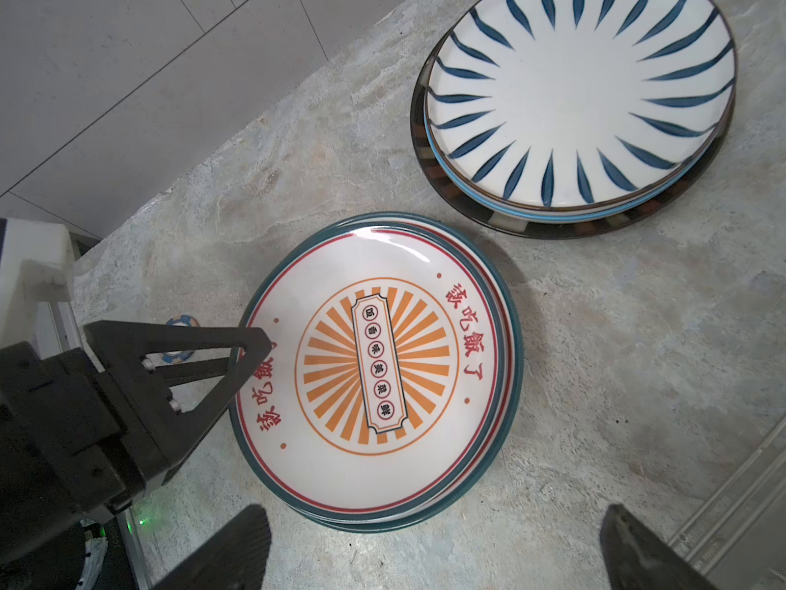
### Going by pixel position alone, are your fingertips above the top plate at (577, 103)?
no

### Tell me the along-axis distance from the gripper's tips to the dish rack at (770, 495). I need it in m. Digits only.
0.071

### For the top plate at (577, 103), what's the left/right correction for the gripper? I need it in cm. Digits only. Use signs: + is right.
10.7

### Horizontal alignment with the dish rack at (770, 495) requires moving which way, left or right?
right

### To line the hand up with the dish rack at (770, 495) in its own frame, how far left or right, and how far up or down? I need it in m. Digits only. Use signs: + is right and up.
0.192, -0.078

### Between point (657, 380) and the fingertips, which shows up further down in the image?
the fingertips

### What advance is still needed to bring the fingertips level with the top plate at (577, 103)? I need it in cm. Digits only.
22.9

